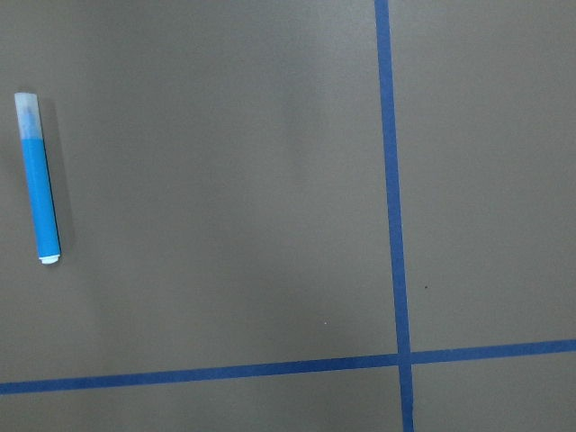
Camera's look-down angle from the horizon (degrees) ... 85
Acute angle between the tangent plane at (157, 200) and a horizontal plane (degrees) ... 0
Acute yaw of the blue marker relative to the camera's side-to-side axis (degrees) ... 83
